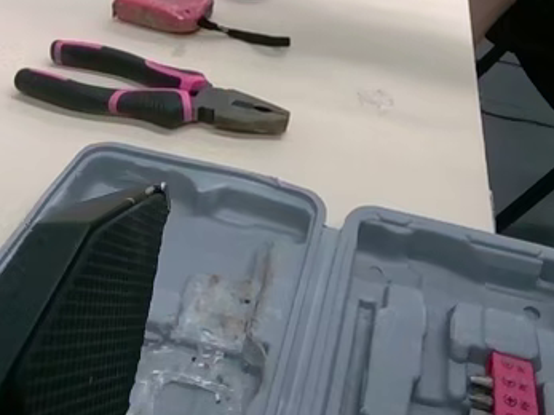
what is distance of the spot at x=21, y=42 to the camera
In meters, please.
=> Depth: 0.406m.
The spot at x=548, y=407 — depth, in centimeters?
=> Estimated at 22.5cm.
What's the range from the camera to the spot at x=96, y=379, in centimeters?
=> That's 7.7cm.
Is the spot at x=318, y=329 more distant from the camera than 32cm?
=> No
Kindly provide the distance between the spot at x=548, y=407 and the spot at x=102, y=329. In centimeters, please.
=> Close to 19.7cm.
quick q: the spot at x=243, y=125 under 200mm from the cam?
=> No
